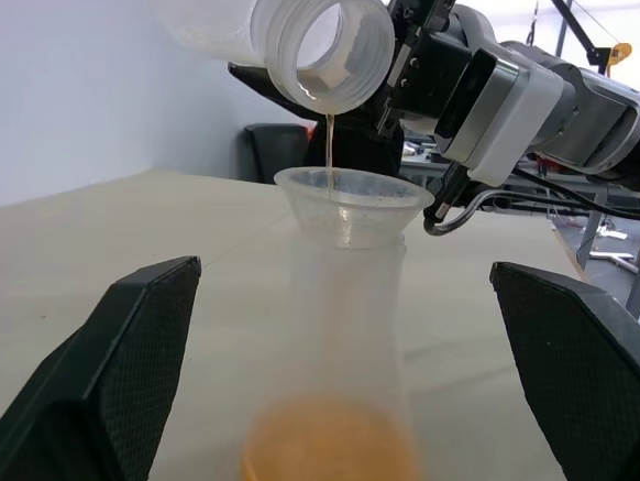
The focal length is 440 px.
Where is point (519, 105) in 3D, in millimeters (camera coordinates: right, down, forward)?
(83, -56, 179)

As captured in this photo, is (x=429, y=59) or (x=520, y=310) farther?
(x=429, y=59)

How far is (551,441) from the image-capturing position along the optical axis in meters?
0.076

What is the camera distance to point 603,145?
0.828 feet

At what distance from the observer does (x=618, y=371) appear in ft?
0.198

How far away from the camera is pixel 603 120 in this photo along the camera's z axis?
0.797 feet

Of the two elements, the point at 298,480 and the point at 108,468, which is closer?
the point at 108,468

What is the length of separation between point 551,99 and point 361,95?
83 millimetres

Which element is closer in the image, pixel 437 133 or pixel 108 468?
pixel 108 468

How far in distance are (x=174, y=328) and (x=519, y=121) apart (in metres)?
0.167

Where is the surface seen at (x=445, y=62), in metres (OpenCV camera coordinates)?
(0.051, -0.073, 0.177)

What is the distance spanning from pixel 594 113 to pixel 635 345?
8.86 inches

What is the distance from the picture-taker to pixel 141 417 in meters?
0.067

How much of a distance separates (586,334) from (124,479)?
0.245ft

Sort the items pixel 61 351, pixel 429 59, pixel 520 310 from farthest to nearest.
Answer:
pixel 429 59, pixel 520 310, pixel 61 351

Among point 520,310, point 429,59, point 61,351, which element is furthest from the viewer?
point 429,59

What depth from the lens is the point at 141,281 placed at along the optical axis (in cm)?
7.6

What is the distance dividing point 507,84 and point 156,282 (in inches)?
6.43

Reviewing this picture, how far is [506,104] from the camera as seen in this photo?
0.598 ft

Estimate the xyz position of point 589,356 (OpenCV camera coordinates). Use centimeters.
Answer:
(4.2, 1.8, 6.6)

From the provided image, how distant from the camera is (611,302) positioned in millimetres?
72

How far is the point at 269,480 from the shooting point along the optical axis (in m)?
0.204
